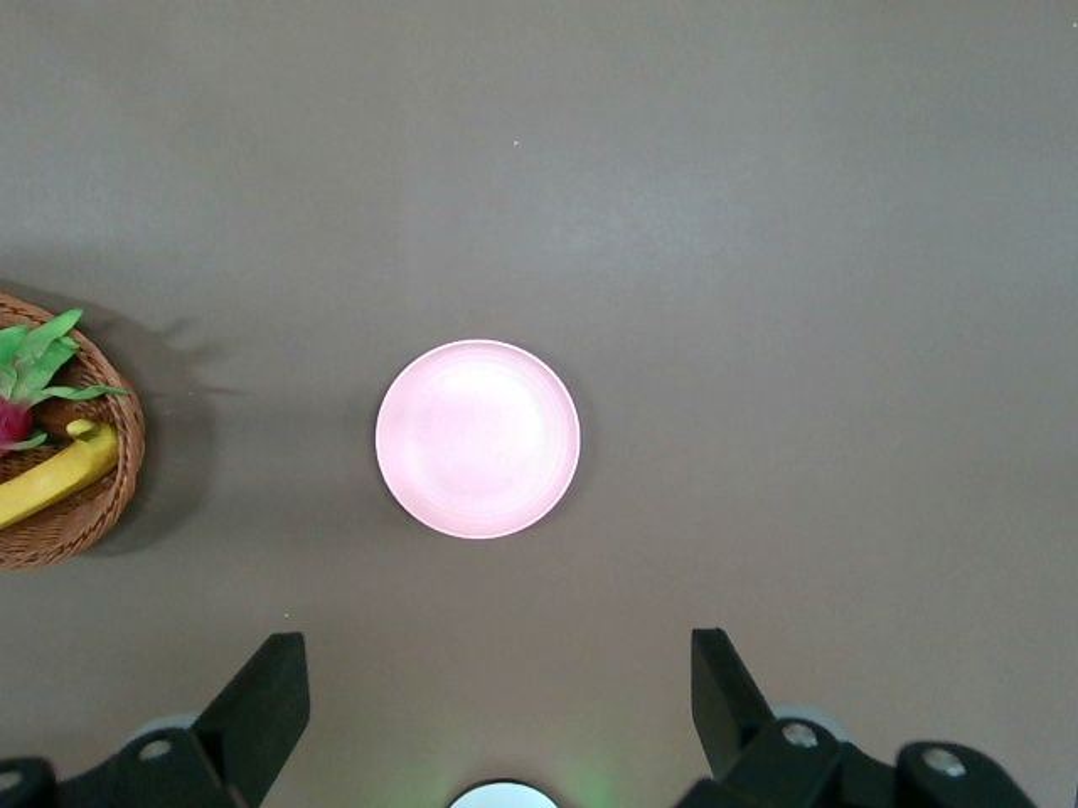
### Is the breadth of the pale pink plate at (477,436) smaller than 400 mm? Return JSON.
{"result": true}

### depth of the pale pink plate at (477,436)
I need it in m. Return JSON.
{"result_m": 0.648}

